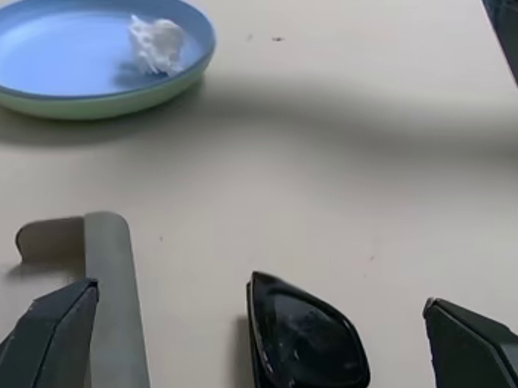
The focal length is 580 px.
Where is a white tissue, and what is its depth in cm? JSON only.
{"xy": [157, 40], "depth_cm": 45.8}
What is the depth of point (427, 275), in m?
0.29
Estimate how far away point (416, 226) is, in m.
0.32
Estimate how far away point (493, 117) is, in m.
0.41
